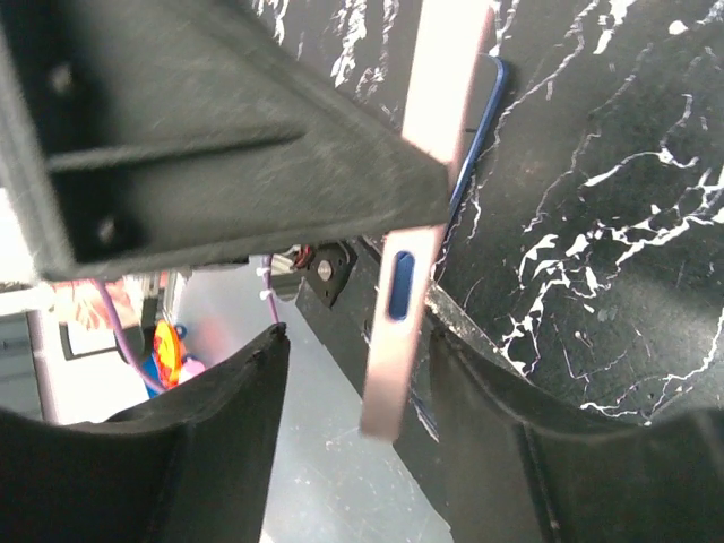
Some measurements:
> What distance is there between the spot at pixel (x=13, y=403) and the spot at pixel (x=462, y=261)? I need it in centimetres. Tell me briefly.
About 244.9 cm, straight-line.
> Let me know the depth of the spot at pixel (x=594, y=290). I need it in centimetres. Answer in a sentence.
It's roughly 24.4 cm from the lens.
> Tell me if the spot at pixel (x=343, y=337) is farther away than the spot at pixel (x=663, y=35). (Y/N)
Y.
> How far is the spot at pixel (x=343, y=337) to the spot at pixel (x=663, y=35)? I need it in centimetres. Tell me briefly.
Just about 32.7 cm.
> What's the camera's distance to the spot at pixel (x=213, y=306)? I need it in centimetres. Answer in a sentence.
It's about 69.7 cm away.
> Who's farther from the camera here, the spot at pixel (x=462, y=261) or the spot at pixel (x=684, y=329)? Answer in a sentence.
The spot at pixel (x=462, y=261) is farther.
